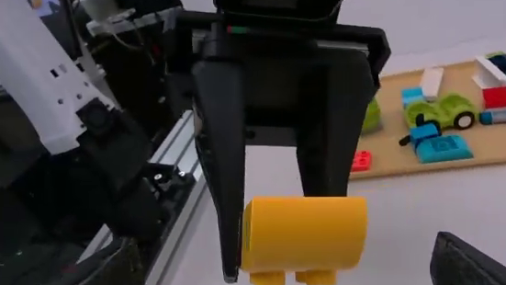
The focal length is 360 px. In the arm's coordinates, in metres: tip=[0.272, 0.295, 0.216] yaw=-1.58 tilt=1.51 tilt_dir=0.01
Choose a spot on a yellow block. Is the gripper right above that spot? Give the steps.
Yellow block: at (304, 233)
Going straight down, the gripper lands at: (286, 255)
Offset right in the picture ≈ 0.006 m
Offset up in the picture ≈ -0.001 m
Picture right, in the arm's axes = (cos(yaw), sin(yaw)) = (cos(-1.58), sin(-1.58)) = (-0.009, -1.000)
Picture up, in the arm's axes = (-sin(yaw), cos(yaw)) = (1.000, -0.009)
Move = offset right * picture right + offset up * picture up = 0.006 * (-0.009, -1.000) + (-0.001) * (1.000, -0.009) = (-0.001, -0.006) m
New position = tip + move = (0.272, 0.295) + (-0.001, -0.006) = (0.271, 0.289) m
Distance to move = sqrt((-0.001)^2 + (-0.006)^2) = 0.006 m
Lined up (within 0.02 m)? 0.006 < 0.02, so yes
